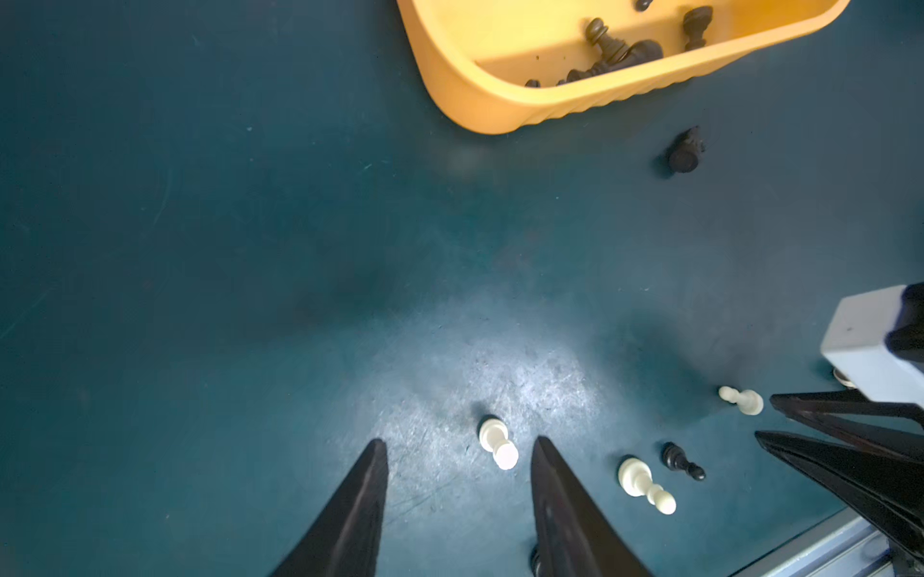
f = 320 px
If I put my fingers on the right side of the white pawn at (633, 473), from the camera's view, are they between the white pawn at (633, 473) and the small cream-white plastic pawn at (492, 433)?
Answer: no
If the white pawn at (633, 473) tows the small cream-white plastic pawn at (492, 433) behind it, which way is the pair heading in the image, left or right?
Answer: right
